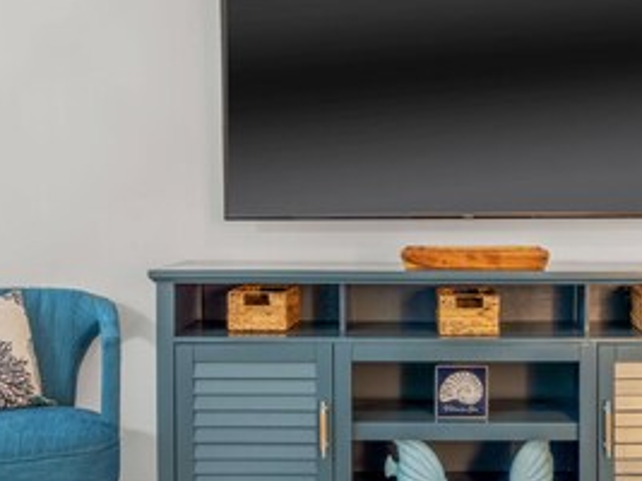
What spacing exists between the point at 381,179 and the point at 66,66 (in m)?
1.13

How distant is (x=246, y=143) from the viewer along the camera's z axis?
296 cm

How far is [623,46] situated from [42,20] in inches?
75.9

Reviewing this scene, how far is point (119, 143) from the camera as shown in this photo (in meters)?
3.15

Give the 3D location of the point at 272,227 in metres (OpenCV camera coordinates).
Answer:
(-0.15, -0.05, 3.08)

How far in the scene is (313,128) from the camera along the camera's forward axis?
2926 mm

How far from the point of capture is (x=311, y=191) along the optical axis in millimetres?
2945

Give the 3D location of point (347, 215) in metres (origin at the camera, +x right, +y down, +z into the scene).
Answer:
(0.09, -0.08, 2.93)

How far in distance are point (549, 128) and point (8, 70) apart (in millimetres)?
1809

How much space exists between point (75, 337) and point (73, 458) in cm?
52

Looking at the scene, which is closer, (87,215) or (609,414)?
(609,414)

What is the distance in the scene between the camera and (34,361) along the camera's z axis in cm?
290

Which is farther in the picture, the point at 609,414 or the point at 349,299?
the point at 349,299

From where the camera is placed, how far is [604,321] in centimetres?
282

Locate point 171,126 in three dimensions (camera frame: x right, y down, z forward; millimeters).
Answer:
(-485, -386, 3119)

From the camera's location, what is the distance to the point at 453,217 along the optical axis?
2906mm

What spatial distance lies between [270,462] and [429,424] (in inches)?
18.4

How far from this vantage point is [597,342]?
2522 millimetres

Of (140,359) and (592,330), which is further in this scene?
(140,359)

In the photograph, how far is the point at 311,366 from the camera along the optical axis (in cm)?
265

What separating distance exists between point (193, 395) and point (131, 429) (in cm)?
60
